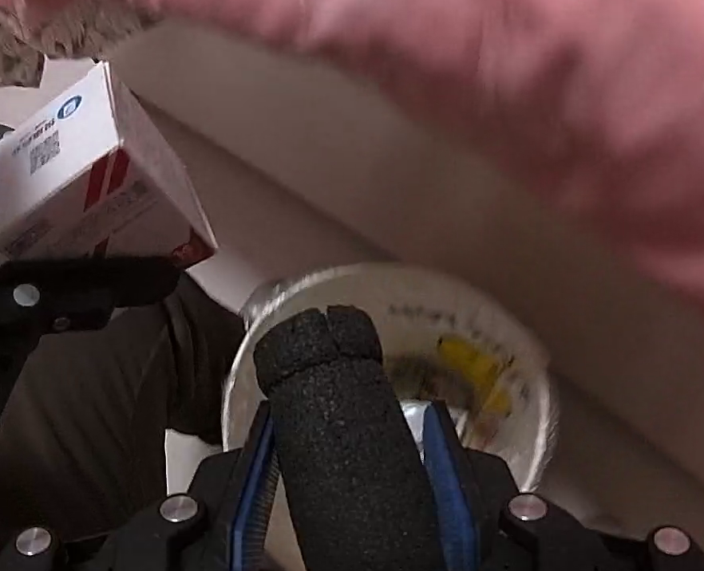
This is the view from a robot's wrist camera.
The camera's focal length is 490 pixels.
> what depth is the surface at <57, 480> at
A: 21 cm
B: 70 cm
C: 128 cm
D: 39 cm
A
> Does the surface at <256, 228> appear closer to the camera than the surface at <396, 542> in this picture?
A: No
B: Yes
A
> The surface at <144, 267> or the surface at <472, 527>: which one is nearer the camera?
A: the surface at <472, 527>
B: the surface at <144, 267>
A
> distance camera the surface at <274, 365>
A: 11 cm
B: 107 cm
C: 51 cm
D: 24 cm
A
> what is distance of the surface at <86, 242> to the camera
A: 6 cm
B: 22 cm
C: 11 cm
C
